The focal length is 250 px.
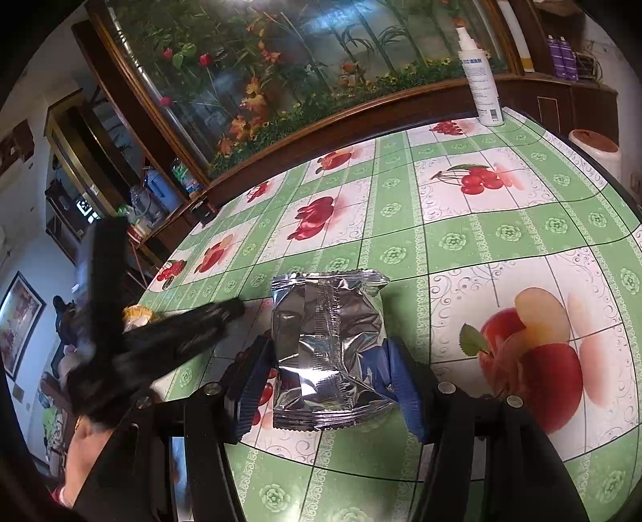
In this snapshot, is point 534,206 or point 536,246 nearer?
point 536,246

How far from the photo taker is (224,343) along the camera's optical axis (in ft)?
0.728

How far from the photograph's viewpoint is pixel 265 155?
43.67 inches

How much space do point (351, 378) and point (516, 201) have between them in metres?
0.206

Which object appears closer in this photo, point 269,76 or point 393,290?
point 393,290

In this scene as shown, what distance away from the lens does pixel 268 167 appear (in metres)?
1.171

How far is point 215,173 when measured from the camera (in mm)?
1289

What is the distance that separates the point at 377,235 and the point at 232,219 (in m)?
0.360

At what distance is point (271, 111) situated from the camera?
1.008 metres

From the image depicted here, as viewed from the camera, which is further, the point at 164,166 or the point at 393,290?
the point at 164,166

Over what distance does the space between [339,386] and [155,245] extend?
229.9 cm

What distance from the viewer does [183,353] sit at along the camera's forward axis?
0.118 meters

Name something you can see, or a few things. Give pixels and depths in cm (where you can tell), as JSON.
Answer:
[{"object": "brown lid", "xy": [594, 149]}, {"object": "flower display", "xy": [321, 80], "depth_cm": 87.8}, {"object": "yellow bag", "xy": [137, 313], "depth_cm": 34.4}, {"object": "silver foil packet", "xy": [325, 321], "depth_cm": 11.7}]

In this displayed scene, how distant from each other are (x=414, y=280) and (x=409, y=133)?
0.334m

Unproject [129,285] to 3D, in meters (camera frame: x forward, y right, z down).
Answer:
(2.918, -3.074, 0.137)

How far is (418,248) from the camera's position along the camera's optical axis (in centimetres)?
19.1

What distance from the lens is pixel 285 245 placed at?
0.294m

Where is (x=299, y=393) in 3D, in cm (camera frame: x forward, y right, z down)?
(10.2, -1.2, 5.3)
